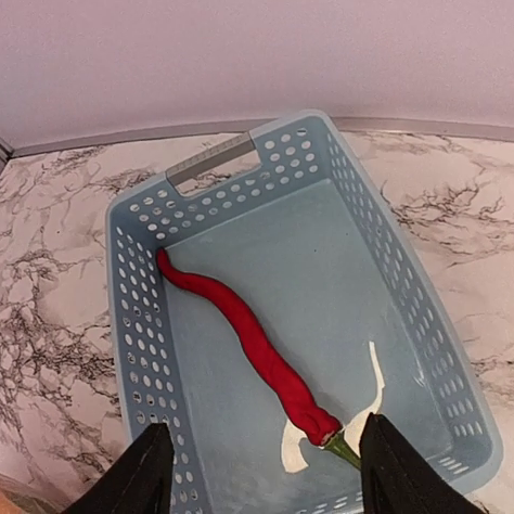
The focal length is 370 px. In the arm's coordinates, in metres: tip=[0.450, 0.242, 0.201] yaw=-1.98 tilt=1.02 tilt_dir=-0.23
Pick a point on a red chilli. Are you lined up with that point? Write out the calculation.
Red chilli: pixel (308, 416)
Where the gripper would land, going straight down: (331, 442)
Gap right in the picture ≈ -0.015 m
Gap up in the picture ≈ 0.021 m
Picture right, in the arm's axes = (cos(yaw), sin(yaw)) = (cos(-1.98), sin(-1.98)) = (-0.398, -0.917)
Picture up, in the arm's axes = (-sin(yaw), cos(yaw)) = (0.917, -0.398)
Move = gap right * picture right + gap up * picture up = -0.015 * (-0.398, -0.917) + 0.021 * (0.917, -0.398) = (0.025, 0.005) m
New position = tip + move = (0.450, 0.242) + (0.025, 0.005) = (0.475, 0.247) m
Length of the move = sqrt(0.025^2 + 0.005^2) = 0.025 m
Lined up (within 0.02 m)? 0.025 >= 0.02, so no
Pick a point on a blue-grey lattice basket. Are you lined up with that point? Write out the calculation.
Blue-grey lattice basket: pixel (299, 232)
Where the gripper would land, going straight down: (331, 442)
Gap right in the picture ≈ -0.014 m
Gap up in the picture ≈ 0.184 m
Picture right, in the arm's axes = (cos(yaw), sin(yaw)) = (cos(-1.98), sin(-1.98)) = (-0.398, -0.917)
Picture up, in the arm's axes = (-sin(yaw), cos(yaw)) = (0.917, -0.398)
Move = gap right * picture right + gap up * picture up = -0.014 * (-0.398, -0.917) + 0.184 * (0.917, -0.398) = (0.174, -0.060) m
New position = tip + move = (0.450, 0.242) + (0.174, -0.060) = (0.624, 0.182) m
Length of the move = sqrt(0.174^2 + (-0.060)^2) = 0.184 m
Lined up (within 0.02 m)? 0.184 >= 0.02, so no
